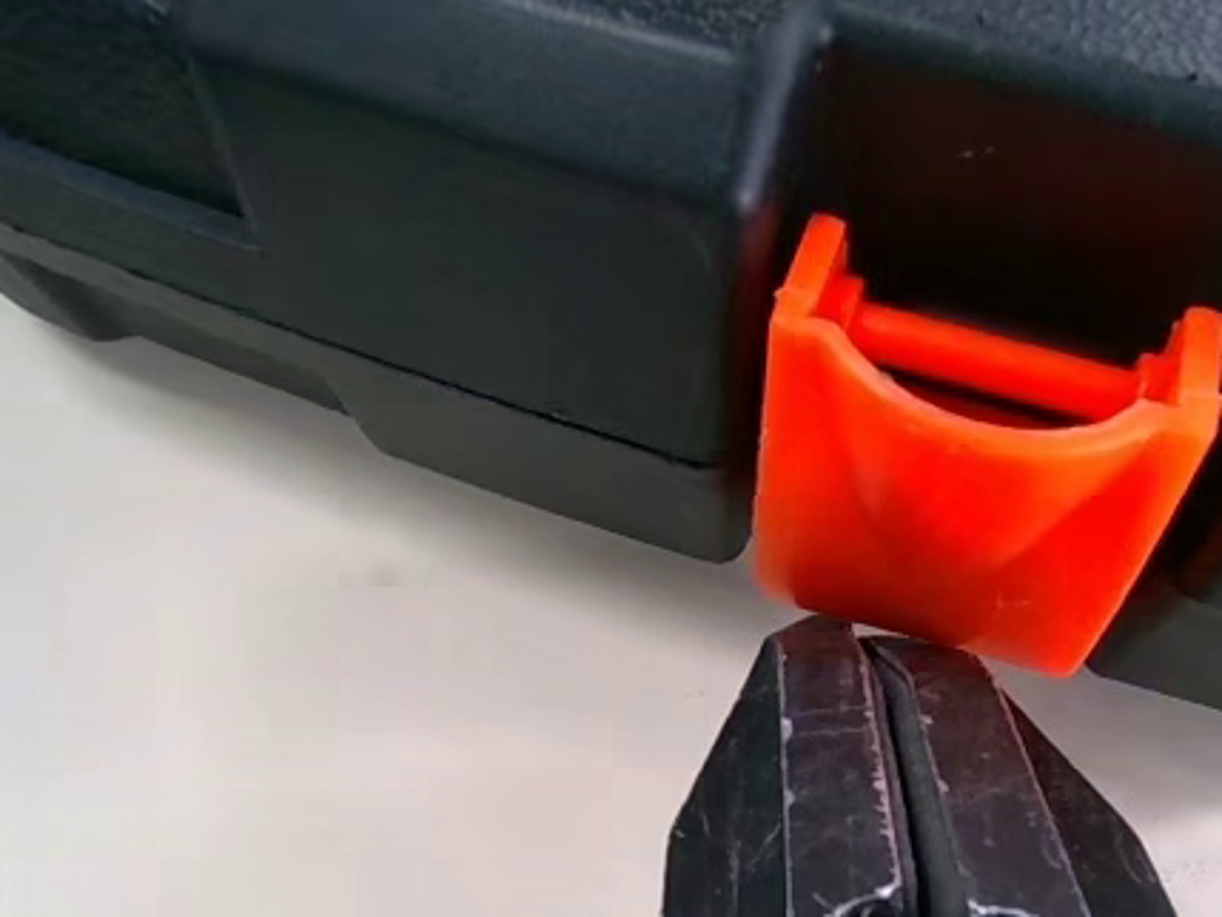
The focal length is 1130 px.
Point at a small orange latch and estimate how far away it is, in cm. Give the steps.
Location: (984, 477)
Opposite edges: (763, 401), (1181, 504)
Apparent size = sqrt((1181 - 763)**2 + (504 - 401)**2) = 431 px
True size ~ 2.6 cm
Distance from the camera = focal length * true size / apparent size = 1130 * 2.6 / 431 = 6.8 cm
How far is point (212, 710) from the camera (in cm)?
11.0
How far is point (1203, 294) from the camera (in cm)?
6.7
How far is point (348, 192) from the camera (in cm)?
6.9
